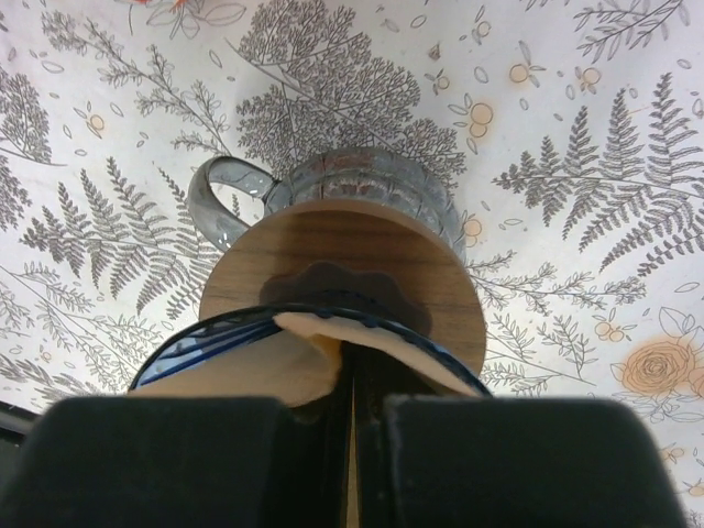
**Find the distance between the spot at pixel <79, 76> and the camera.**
About 8.7 in

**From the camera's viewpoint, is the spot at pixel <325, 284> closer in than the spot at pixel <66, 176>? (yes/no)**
Yes

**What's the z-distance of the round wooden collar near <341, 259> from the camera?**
About 5.3 in

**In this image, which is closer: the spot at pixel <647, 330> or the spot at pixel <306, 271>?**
The spot at pixel <306, 271>

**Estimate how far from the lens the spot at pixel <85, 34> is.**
About 8.4 in

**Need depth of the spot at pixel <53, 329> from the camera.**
About 11.6 in

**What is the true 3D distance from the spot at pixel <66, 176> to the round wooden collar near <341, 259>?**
About 8.0 in

